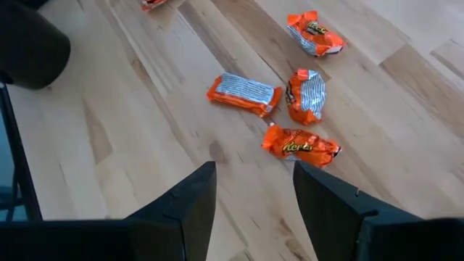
Need to move the gripper away from the orange-red candy located at 292,144 — which way sideways should it go?
Answer: left
Which lateral side of the orange candy located at 234,90, as seen in the photo, are the fingertips on?
Answer: right
Say whether the orange candy located at 234,90 appears up or down from the orange-red candy located at 292,144 in the image.
Answer: up
